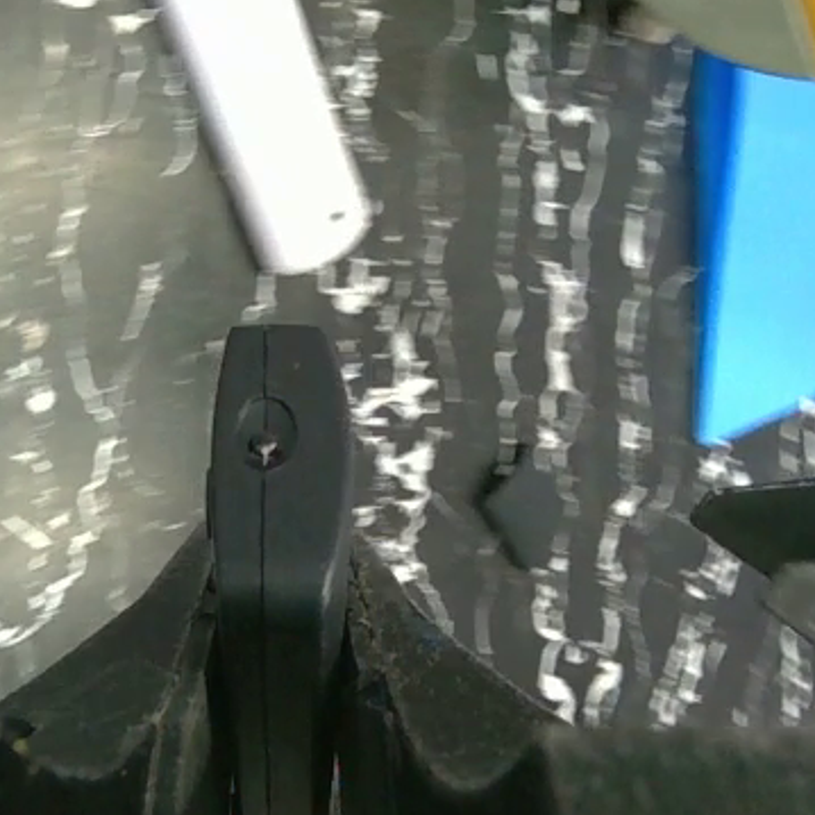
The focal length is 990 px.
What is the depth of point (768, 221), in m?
0.54
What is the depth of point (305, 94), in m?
0.34
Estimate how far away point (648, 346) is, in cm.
51.8
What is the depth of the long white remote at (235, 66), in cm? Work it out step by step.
Physical size ≈ 4.5 cm
Edge pixels: (191, 82), (309, 40)
Size in the image = √((309 − 191)² + (82 − 40)²) = 125 px
Depth = focal length × physical size ÷ size in the image = 990 × 4.5 ÷ 125 = 35.6 cm
